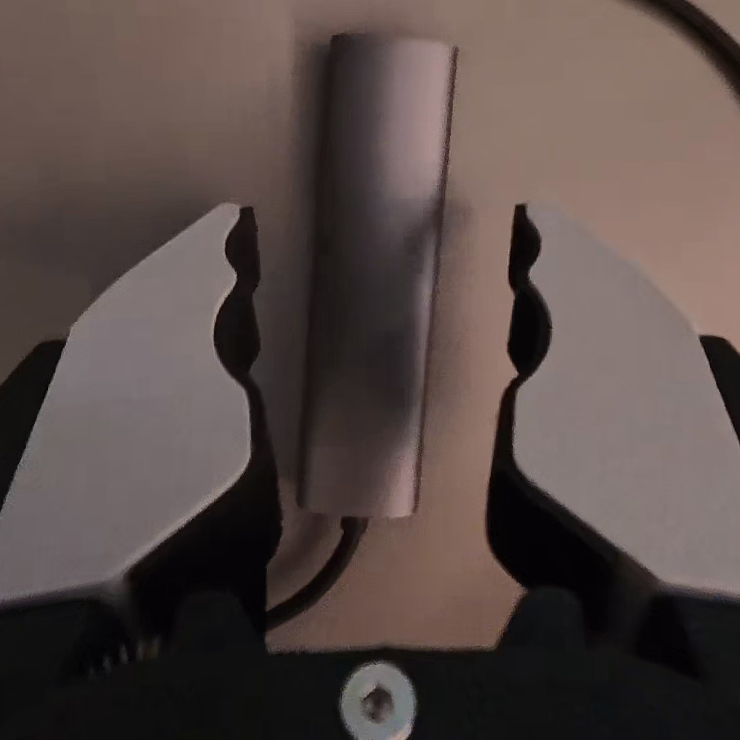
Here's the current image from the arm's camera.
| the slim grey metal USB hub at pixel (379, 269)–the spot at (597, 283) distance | 5.7 cm |
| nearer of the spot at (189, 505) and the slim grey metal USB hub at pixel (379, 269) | the spot at (189, 505) |
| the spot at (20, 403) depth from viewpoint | 8.5 cm |
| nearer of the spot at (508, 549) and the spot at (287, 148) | the spot at (508, 549) |
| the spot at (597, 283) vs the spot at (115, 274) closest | the spot at (597, 283) |
